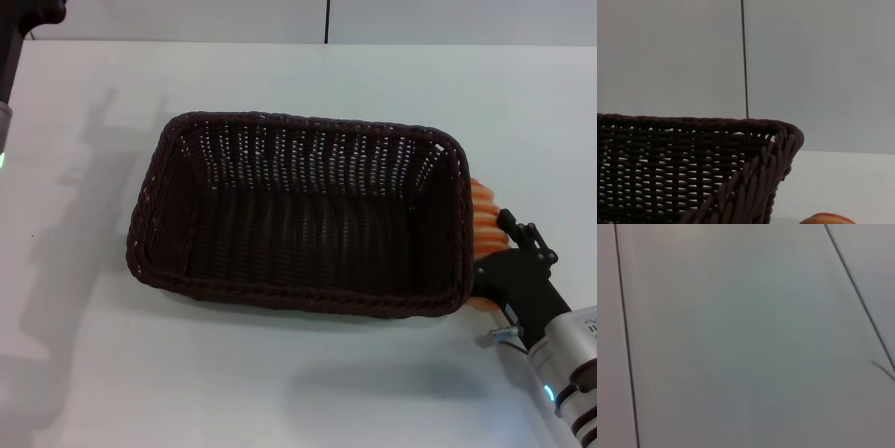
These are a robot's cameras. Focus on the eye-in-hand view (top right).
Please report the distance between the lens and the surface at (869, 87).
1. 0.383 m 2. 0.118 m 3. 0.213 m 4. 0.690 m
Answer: 4
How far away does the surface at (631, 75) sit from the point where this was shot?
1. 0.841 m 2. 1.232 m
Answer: 1
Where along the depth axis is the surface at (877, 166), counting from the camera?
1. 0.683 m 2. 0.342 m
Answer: 1
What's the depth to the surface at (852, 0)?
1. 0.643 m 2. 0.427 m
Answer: 1
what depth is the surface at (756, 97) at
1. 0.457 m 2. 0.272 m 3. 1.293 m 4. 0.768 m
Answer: 4
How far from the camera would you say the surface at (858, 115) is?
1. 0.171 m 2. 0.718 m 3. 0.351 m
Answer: 2
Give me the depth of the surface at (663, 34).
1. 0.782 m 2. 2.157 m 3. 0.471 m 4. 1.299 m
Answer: 1
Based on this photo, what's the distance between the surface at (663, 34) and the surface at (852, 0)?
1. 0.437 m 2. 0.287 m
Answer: 1
